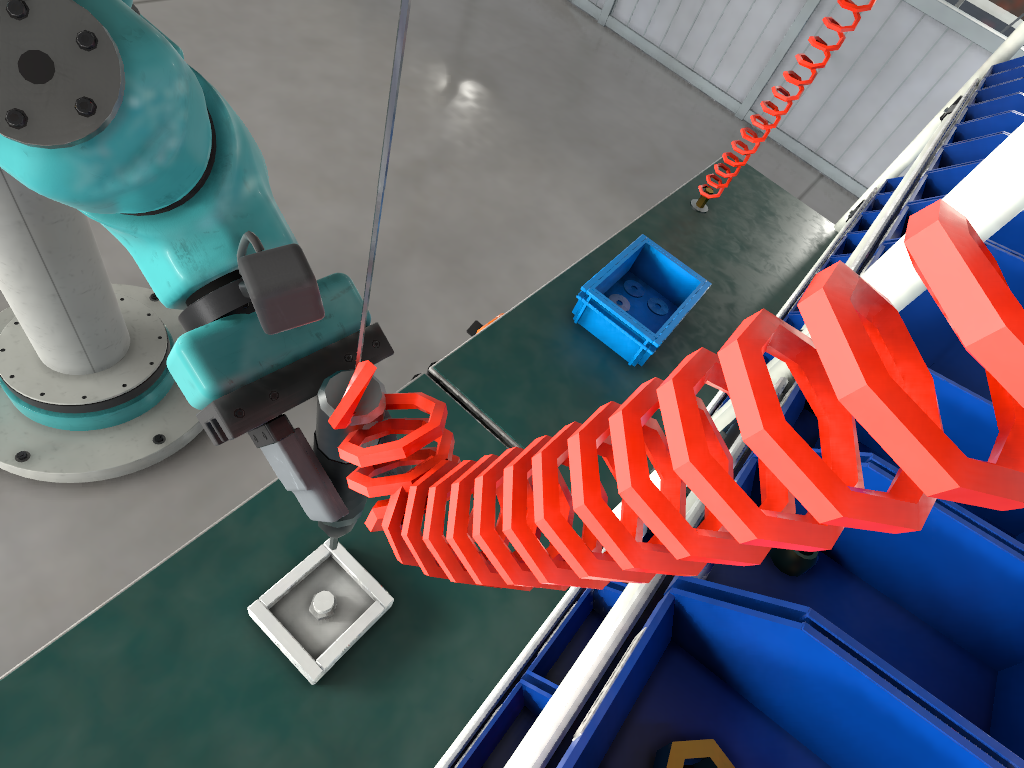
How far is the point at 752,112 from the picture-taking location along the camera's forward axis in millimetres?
3258

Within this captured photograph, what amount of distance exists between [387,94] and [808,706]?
2649mm

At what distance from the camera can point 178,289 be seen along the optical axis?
277 mm

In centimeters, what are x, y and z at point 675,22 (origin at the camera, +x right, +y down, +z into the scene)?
(91.7, -202.8, 327.6)

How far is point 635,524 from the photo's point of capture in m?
0.188

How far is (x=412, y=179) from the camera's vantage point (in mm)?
2166

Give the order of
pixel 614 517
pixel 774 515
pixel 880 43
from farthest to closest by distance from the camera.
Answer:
1. pixel 880 43
2. pixel 614 517
3. pixel 774 515

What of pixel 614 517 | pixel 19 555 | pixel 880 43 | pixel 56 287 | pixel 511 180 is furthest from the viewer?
pixel 880 43

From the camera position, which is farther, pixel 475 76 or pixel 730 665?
pixel 475 76

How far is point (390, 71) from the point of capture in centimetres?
254.4

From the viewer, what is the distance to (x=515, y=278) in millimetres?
2020

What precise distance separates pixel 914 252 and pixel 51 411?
60.41 inches

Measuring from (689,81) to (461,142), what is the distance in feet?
5.745

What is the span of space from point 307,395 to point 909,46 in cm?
349.2

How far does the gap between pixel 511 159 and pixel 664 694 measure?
7.923 ft

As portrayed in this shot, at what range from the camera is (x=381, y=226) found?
197.5 cm

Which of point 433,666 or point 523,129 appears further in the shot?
point 523,129

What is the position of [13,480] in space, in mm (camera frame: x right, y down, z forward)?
(-1042, 202, 1221)

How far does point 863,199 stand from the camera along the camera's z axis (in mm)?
1253

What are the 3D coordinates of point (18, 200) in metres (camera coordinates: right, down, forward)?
(-0.763, -0.284, 0.903)

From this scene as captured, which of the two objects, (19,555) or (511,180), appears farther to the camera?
(511,180)

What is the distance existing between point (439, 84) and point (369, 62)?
0.309 m

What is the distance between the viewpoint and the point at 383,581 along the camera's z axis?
601mm
